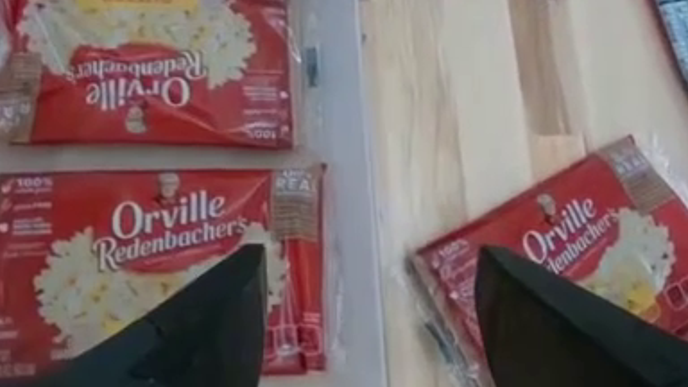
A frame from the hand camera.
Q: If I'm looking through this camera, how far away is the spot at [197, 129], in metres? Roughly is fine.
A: 0.28 m.
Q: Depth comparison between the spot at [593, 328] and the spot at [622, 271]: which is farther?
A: The spot at [622, 271].
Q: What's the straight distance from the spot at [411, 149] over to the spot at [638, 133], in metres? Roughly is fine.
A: 0.14 m.
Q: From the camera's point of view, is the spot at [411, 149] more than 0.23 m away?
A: Yes.
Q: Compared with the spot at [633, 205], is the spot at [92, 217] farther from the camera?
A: No.
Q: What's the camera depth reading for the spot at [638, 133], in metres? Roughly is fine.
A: 0.36 m.
